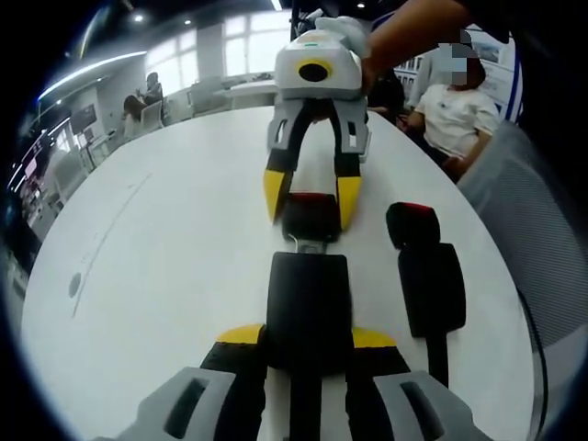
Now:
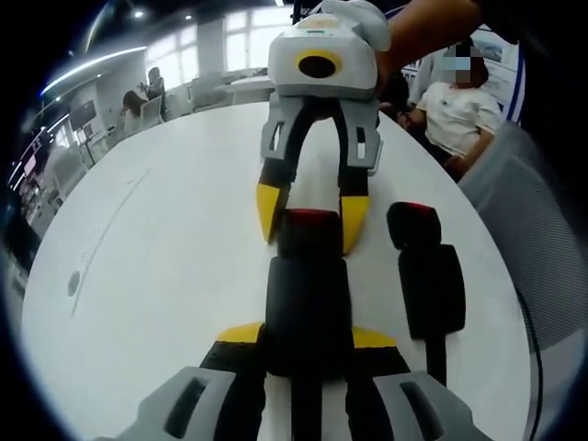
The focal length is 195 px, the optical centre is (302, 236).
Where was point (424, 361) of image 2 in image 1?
[425, 359]
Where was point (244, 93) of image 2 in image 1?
[244, 98]
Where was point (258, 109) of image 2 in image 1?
[257, 114]
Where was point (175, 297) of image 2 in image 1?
[176, 297]
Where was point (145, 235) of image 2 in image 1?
[146, 237]
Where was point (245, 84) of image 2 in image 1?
[245, 89]
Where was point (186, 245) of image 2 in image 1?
[187, 247]
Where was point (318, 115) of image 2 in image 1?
[316, 114]
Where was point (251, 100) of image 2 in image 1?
[250, 105]
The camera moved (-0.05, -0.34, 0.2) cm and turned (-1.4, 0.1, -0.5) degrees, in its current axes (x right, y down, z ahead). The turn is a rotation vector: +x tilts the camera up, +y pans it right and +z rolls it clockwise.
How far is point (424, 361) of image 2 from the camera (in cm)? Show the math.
Match in image 1: (425, 359)
Lens distortion: too large to triangulate
Estimated depth ≈ 10.5 cm
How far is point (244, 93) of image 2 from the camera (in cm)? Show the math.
Match in image 1: (244, 98)
Lens distortion: too large to triangulate
Estimated depth ≈ 169.3 cm
